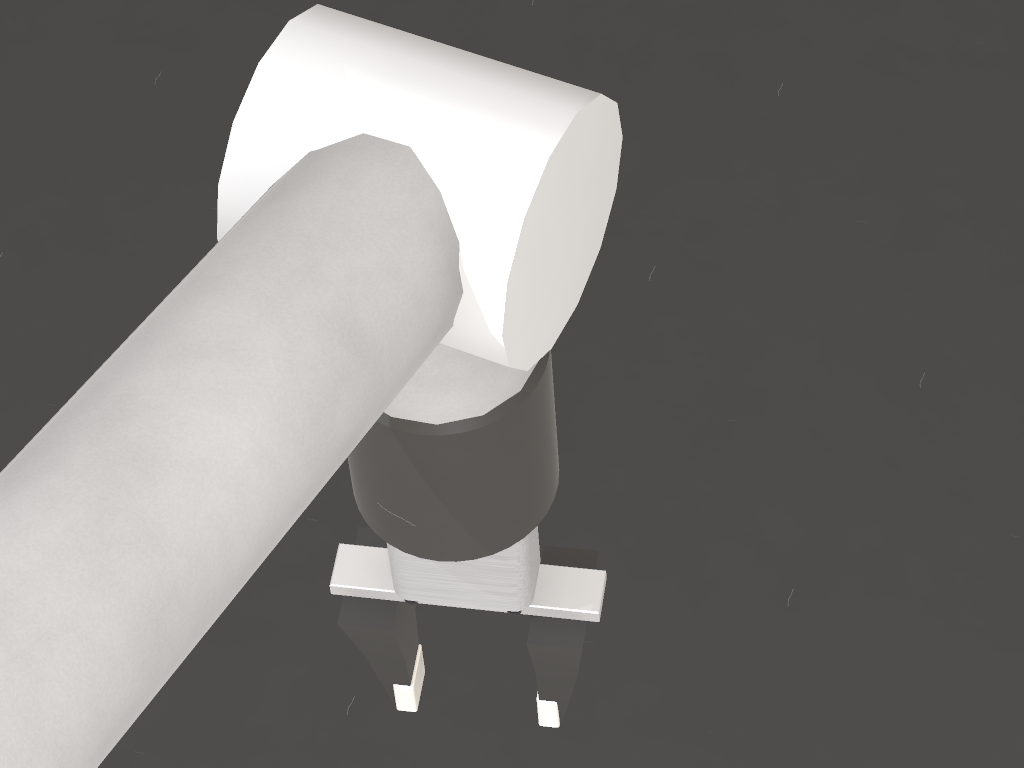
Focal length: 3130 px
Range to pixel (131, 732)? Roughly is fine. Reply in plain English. Close to 2.4 m.
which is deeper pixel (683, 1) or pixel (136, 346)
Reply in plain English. Farther: pixel (683, 1)
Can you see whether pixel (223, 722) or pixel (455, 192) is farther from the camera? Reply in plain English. Pixel (223, 722) sits farther back.
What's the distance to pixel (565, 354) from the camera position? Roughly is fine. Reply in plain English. Approximately 2.6 m.
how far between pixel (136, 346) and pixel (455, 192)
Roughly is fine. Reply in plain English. Roughly 0.1 m in a straight line.
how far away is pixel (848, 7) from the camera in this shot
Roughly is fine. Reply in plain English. 2.9 m from the camera.
